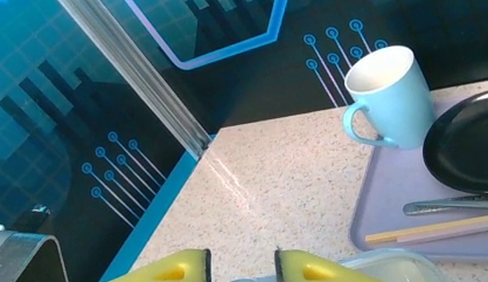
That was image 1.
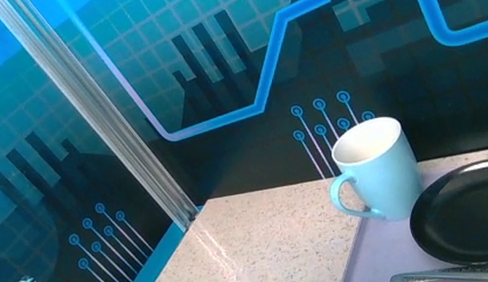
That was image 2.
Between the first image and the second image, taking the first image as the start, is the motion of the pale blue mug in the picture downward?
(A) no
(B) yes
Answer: B
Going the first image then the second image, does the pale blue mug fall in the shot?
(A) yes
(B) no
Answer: A
